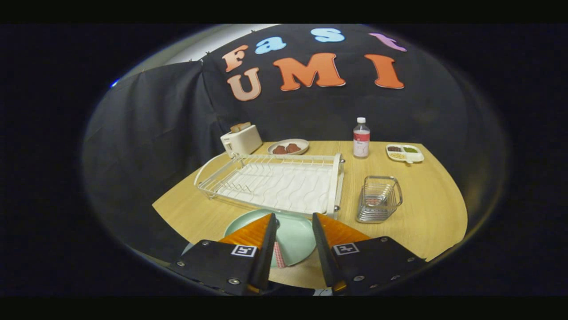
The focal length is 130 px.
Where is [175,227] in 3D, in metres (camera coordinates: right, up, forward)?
(-0.416, -0.165, 0.353)

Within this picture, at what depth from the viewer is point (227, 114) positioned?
3.250 ft

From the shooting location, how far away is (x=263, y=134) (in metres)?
0.95

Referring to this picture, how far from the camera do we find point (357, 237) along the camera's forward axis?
9.1 cm

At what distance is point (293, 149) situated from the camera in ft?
2.13

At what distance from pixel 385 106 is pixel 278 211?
2.468 feet

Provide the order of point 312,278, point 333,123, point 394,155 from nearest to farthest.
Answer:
point 312,278, point 394,155, point 333,123

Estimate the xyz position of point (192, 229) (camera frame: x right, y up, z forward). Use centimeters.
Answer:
(-31.2, -15.1, 34.2)

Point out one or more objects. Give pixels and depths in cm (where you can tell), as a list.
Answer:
- divided snack tray [404,153]
- white wire dish rack [275,182]
- pale green plate [293,240]: 27.5 cm
- wire basket [378,198]
- small bottle [361,138]: 45.1 cm
- toaster [242,138]: 68.5 cm

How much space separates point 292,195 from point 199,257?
1.155 feet

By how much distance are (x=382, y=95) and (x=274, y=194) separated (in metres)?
0.74

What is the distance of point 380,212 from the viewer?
25.4 centimetres

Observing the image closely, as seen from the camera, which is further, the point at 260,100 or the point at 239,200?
the point at 260,100

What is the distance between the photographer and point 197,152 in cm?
104.8

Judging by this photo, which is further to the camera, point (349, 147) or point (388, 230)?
point (349, 147)

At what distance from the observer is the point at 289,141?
0.74 metres

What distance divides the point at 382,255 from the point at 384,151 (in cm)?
62.8

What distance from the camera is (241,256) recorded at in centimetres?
7.1
